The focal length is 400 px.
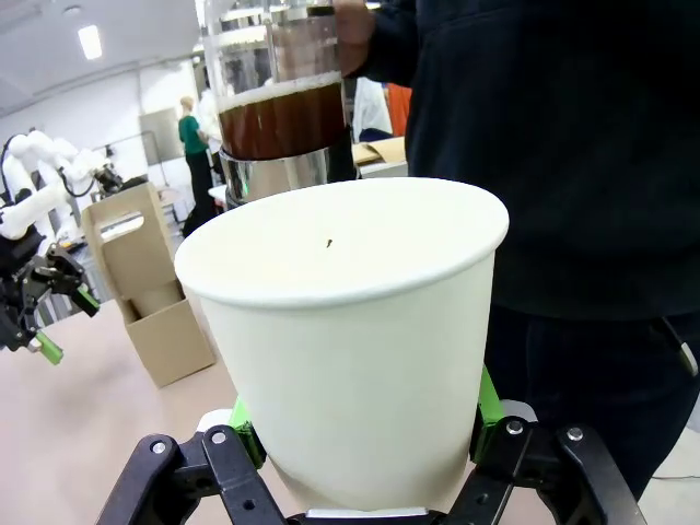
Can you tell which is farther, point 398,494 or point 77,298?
point 77,298

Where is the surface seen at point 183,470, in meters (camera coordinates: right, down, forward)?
(-0.043, 0.052, 0.088)

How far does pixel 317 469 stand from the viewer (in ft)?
0.30

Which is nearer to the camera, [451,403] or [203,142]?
[451,403]

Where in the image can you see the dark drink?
(283,117)

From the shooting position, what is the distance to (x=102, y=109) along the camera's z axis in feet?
15.87

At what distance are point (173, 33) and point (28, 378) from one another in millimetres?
4990

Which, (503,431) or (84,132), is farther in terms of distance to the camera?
(84,132)

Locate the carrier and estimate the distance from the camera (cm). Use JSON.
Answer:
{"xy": [153, 283], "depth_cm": 48.8}

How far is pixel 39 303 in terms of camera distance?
35.3 centimetres

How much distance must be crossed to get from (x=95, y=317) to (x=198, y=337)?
380 mm

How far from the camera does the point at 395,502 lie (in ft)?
0.32

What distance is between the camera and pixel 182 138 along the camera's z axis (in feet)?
13.91

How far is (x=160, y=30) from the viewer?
3682 mm

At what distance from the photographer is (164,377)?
0.43m

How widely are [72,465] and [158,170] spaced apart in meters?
6.12

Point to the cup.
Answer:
[351,351]

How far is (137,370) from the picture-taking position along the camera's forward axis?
0.47 meters

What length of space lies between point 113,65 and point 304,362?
6260mm

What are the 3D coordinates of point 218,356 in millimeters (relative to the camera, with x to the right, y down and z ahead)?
(-167, 107, 480)
